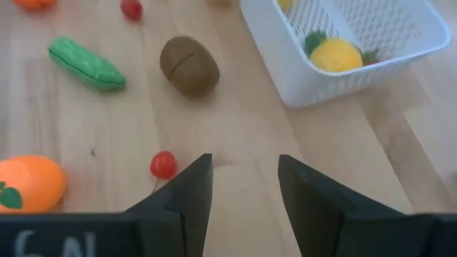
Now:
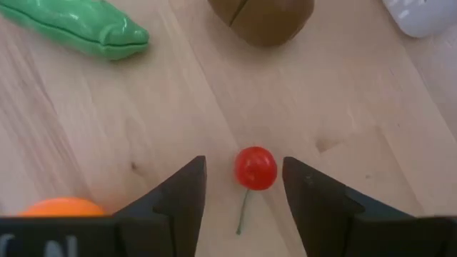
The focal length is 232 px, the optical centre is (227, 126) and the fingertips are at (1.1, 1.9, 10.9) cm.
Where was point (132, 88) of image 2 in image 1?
[107, 109]
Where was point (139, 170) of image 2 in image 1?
[96, 156]
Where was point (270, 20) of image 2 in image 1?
[191, 79]
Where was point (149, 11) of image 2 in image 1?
[129, 67]
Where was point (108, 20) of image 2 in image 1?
[103, 68]
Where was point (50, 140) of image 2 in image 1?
[49, 130]
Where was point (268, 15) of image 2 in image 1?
[189, 76]
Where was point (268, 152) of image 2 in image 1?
[173, 157]
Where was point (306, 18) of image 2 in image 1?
[216, 82]
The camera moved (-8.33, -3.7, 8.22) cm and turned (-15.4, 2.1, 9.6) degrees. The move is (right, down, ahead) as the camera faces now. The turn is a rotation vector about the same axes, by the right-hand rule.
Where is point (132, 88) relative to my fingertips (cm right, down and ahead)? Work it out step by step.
Same point in image 1: (107, 109)
Lens distortion: small
Without the rotation = (107, 109) rotated by (15.4, -2.1, -9.6) degrees = (83, 66)
Parallax in x = 83 - 132 = -49 px
Pixels from centre = 83 - 227 = -144 px
Depth = (focal length · move right - pixels from centre · move ahead) / parallax = (232 · (-8.33) - (-144) · 8.22) / (-49) = (-1932.56 - (-1183.68)) / (-49) = -748.88 / (-49) = 15.3 cm
Right of the camera = (x - centre x) · depth / focal length = (132 - 227) · 15.3 / 232 = -6.3 cm
Down from the camera = (y - centre y) · depth / focal length = (88 - 126) · 15.3 / 232 = -2.5 cm
Offset = (right, down, depth) - fingertips = (-6.3, -2.5, 15.3) - (1.1, 1.9, 10.9) = (-7.4, -4.4, 4.4) cm
Between the fingers? no
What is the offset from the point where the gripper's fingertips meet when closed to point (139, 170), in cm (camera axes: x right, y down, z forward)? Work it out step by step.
Same point in image 1: (96, 156)
Lens distortion: small
Without the rotation = (96, 156) rotated by (15.4, -2.1, -9.6) degrees = (88, 116)
Parallax in y = 116 - 170 = -54 px
Pixels from centre = 116 - 126 = -10 px
Depth = (focal length · move down - pixels from centre · move ahead) / parallax = (232 · (-3.7) - (-10) · 8.22) / (-54) = (-858.4 - (-82.2)) / (-54) = -776.2 / (-54) = 14.4 cm
Right of the camera = (x - centre x) · depth / focal length = (139 - 227) · 14.4 / 232 = -5.5 cm
Down from the camera = (y - centre y) · depth / focal length = (170 - 126) · 14.4 / 232 = 2.7 cm
Offset = (right, down, depth) - fingertips = (-5.5, 2.7, 14.4) - (1.1, 1.9, 10.9) = (-6.6, 0.8, 3.5) cm
Between the fingers? no
